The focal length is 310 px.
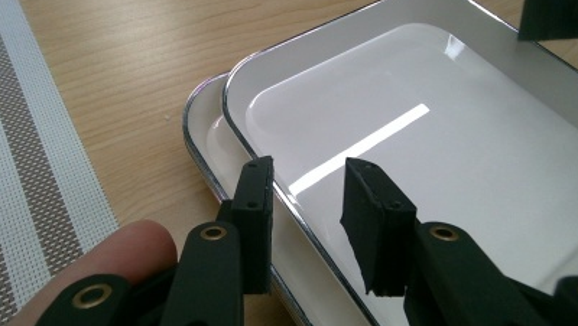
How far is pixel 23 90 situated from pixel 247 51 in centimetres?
11.8

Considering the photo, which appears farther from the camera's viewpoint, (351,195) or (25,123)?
(25,123)

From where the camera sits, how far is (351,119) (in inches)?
6.64

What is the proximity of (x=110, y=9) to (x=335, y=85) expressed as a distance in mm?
150

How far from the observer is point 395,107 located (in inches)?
6.95

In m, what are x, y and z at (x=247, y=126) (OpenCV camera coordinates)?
(-0.021, -0.018, 0.156)

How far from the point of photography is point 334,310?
110 millimetres

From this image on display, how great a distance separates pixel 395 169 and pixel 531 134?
0.278ft

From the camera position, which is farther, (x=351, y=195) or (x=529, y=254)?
(x=529, y=254)

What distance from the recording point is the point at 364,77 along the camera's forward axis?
18.6 centimetres

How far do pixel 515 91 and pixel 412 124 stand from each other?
7.0cm

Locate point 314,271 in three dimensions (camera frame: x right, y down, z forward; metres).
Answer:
(0.009, 0.039, 0.112)

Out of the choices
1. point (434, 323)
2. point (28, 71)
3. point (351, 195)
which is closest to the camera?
point (434, 323)

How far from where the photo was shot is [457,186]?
150 mm

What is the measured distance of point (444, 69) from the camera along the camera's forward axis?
0.191 m

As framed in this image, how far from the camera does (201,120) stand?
137mm

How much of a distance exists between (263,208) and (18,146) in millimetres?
128

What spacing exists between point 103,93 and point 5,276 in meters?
0.092

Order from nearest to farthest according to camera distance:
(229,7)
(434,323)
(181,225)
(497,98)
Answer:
1. (434,323)
2. (181,225)
3. (497,98)
4. (229,7)

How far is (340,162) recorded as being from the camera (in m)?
0.149

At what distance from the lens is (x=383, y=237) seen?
0.074m

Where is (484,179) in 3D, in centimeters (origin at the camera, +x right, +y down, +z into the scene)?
(9.7, 0.8, 15.7)
